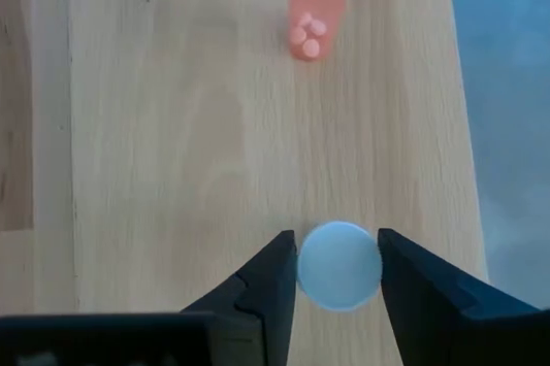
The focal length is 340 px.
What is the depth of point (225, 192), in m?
0.157
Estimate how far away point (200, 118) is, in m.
0.159
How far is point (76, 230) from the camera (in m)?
0.151
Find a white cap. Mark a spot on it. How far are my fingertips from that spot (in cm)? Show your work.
Where the fingertips would meet: at (341, 242), depth ≈ 10.9 cm
White cap: at (340, 262), depth ≈ 9.7 cm
Ahead = object depth - fingertip depth = 9.7 - 10.9 = -1.2 cm
Right of the fingertips ≈ -0.2 cm
Down from the fingertips ≈ 0.4 cm
Straight-line distance = √(ahead² + right² + down²) = √((-1.2)² + (-0.2)² + 0.4²) = 1.3 cm
